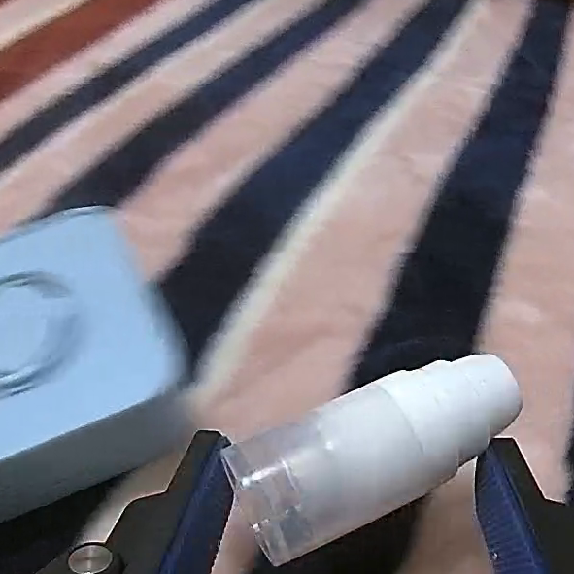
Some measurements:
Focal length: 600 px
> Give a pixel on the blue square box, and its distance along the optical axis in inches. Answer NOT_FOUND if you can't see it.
<27, 355>, 5 inches
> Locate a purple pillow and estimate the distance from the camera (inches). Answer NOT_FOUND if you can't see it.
NOT_FOUND
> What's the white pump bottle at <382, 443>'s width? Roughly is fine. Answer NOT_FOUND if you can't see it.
~1 inch.
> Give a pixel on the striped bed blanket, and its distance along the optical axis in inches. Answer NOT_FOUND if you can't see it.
<445, 142>, 10 inches
